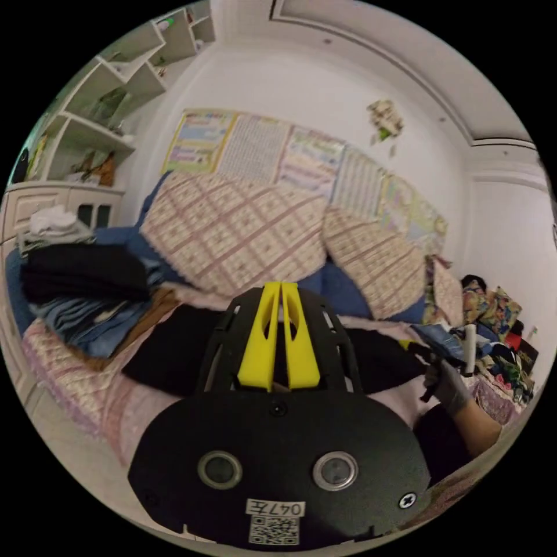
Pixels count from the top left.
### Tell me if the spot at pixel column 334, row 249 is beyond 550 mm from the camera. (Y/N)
Y.

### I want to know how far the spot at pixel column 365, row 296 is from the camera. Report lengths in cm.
That's 115.4 cm.

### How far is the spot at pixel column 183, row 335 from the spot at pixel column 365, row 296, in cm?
About 119.7 cm.

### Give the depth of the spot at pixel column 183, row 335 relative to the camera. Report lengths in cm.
Looks like 54.3 cm.

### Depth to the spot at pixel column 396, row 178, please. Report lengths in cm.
The camera is 155.8 cm from the spot at pixel column 396, row 178.

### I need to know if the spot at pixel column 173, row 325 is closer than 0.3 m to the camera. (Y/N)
N.

